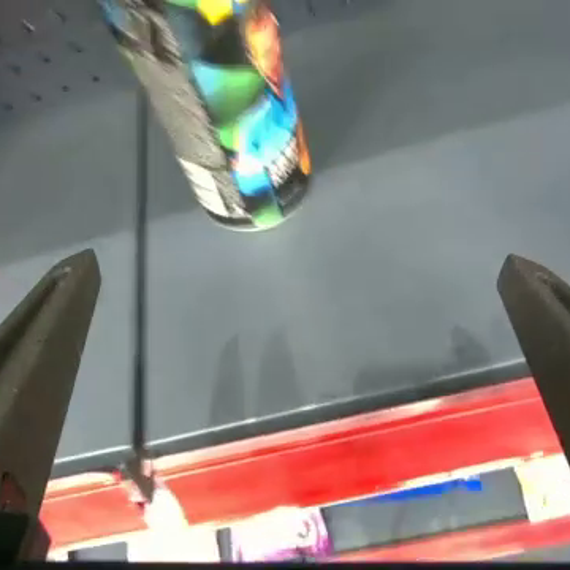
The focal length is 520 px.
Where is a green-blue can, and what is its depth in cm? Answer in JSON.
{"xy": [225, 110], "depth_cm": 22.3}
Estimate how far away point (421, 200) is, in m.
0.26
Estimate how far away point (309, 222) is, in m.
0.27
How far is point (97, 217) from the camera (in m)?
0.32
